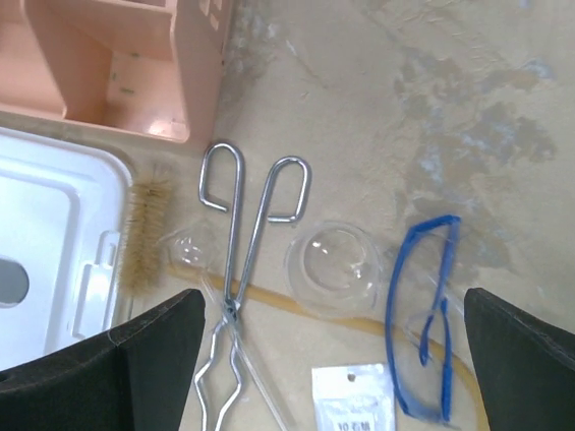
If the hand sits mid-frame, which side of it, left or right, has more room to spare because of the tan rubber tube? right
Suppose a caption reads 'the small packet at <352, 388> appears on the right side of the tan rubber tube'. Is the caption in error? no
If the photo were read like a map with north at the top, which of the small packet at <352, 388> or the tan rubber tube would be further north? the tan rubber tube
